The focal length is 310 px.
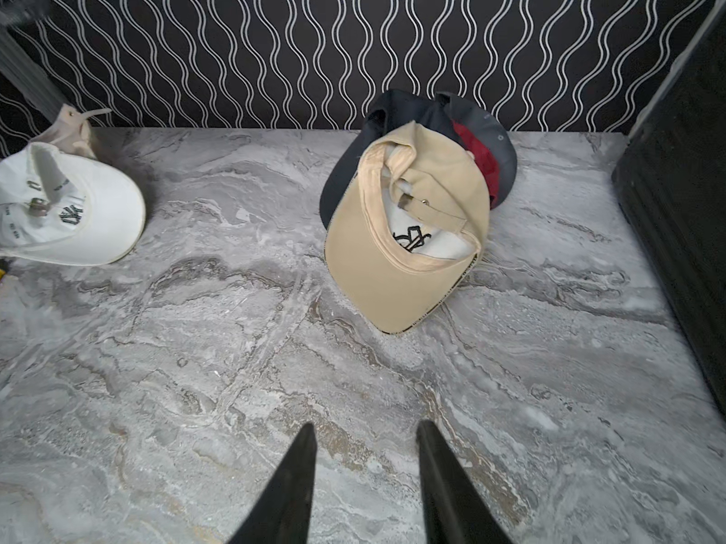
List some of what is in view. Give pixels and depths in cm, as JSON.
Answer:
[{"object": "white cap", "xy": [66, 206], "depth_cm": 52.8}, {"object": "small metal buckle", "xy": [404, 202], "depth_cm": 38.7}]

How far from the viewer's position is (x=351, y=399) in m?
0.358

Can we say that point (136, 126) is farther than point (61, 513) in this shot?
Yes

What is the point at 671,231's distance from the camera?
1.043ft

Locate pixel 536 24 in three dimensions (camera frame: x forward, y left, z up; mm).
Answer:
(450, -265, 352)

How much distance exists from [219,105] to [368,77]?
324 millimetres

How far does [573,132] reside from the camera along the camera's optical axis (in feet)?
1.828

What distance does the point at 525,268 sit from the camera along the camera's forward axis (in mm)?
420

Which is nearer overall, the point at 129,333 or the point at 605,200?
the point at 129,333

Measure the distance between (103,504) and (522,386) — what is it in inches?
18.43

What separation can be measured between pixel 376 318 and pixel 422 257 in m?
0.094

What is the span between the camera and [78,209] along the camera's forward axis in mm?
530

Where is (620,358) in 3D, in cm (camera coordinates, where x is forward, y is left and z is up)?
(35.0, -30.1, -9.5)

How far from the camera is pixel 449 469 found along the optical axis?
7.3 cm

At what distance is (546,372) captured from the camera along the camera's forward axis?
0.351m

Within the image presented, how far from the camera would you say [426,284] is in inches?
14.17

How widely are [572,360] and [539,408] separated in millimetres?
71

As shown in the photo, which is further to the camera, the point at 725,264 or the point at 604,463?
the point at 604,463
